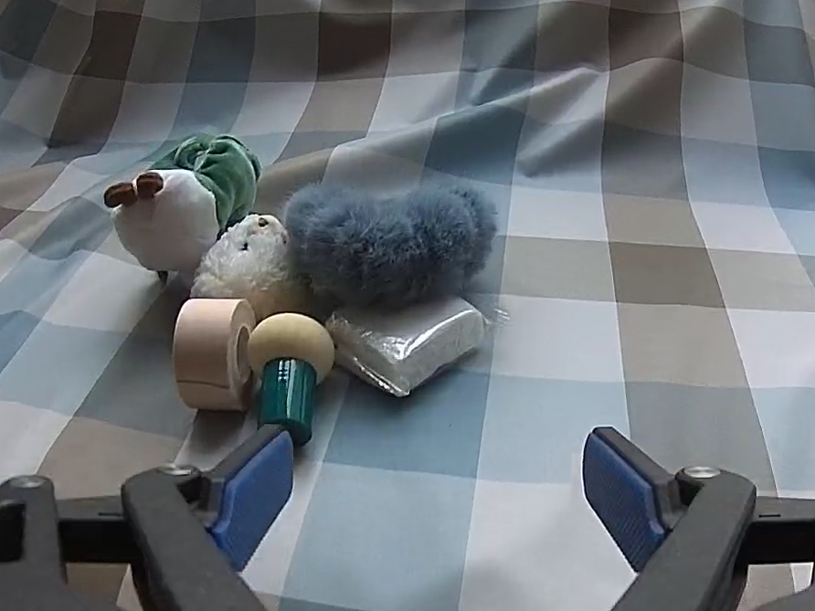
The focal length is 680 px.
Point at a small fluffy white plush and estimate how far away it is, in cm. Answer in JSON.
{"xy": [252, 256], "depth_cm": 31.8}
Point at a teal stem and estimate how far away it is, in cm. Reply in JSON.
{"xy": [289, 374], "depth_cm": 27.3}
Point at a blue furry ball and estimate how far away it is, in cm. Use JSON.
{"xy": [394, 242], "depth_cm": 29.2}
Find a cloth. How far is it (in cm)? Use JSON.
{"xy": [700, 265], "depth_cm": 38.0}
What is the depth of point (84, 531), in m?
0.090
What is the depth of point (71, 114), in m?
0.546
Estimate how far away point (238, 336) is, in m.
0.280
